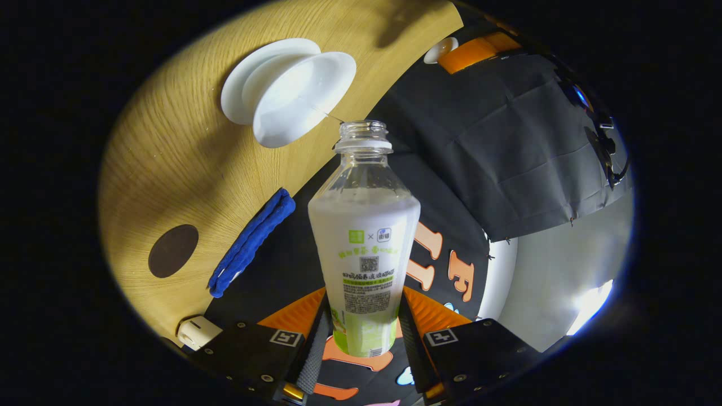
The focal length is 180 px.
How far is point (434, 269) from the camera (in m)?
0.730
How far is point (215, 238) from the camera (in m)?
0.219
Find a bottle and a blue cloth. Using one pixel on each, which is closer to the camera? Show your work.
Bottle: pixel (364, 209), depth ~ 7.5 cm
Blue cloth: pixel (279, 207), depth ~ 40.5 cm
Compare the depths: 7.5 < 40.5
Answer: bottle
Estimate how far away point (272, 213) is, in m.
0.392
